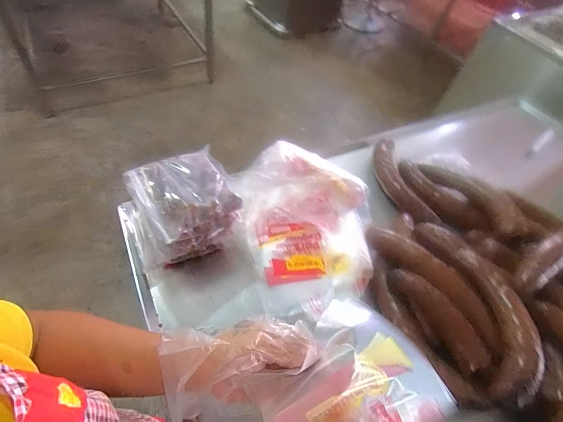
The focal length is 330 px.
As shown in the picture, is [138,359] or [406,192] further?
[406,192]

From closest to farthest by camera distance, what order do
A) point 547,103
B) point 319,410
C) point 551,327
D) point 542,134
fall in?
point 319,410
point 551,327
point 542,134
point 547,103

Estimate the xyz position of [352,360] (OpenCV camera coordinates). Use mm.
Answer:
(61, 132, 298)

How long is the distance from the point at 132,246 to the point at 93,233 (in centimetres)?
111.3

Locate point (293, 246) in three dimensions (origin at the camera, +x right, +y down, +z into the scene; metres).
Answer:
(0.018, 0.062, 0.578)

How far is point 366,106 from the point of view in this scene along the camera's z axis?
2325 mm

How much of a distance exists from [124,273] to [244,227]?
3.503ft

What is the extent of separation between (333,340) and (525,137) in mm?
867

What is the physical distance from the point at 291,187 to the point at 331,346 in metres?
0.339

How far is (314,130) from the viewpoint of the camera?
2220mm

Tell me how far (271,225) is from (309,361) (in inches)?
12.40

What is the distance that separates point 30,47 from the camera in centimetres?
211.5

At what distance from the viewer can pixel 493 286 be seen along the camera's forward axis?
49.6 cm

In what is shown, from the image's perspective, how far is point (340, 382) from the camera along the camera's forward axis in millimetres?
297

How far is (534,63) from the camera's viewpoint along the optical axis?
5.387 feet

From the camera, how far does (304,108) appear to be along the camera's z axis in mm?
2326

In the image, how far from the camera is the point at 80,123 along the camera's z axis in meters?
1.880

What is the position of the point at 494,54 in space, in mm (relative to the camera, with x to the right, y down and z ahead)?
(1026, -766, 1727)

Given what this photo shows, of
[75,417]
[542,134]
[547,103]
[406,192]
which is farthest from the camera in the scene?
[547,103]

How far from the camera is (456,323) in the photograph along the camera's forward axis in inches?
18.61

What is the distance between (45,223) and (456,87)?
220.0 cm

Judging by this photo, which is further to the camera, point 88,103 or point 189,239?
point 88,103
